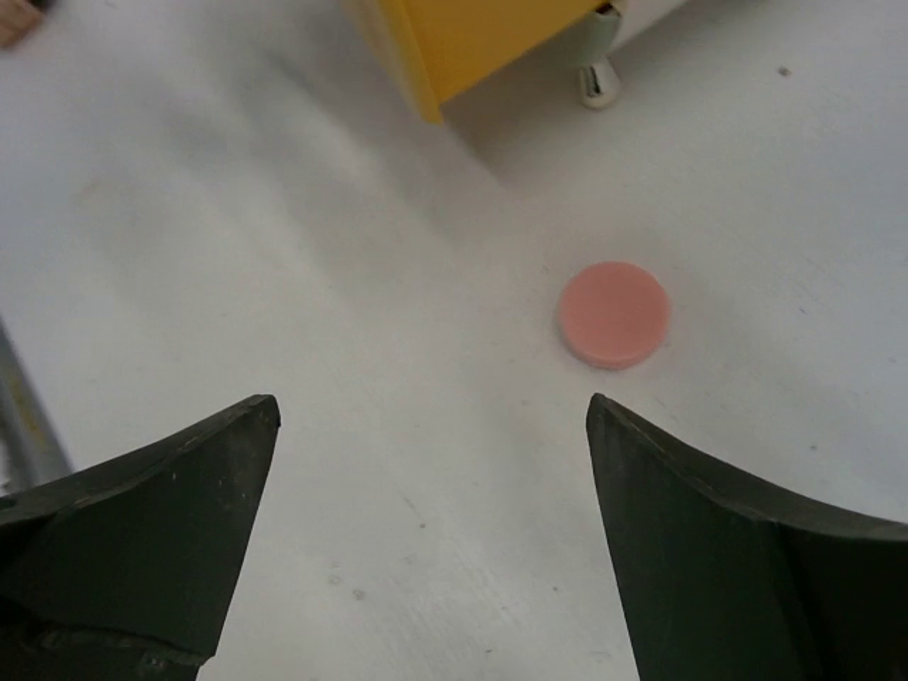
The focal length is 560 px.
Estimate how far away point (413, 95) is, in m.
0.230
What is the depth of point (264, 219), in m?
0.371
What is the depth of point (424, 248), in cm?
33.8
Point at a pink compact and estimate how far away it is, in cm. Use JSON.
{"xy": [613, 312], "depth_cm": 28.5}
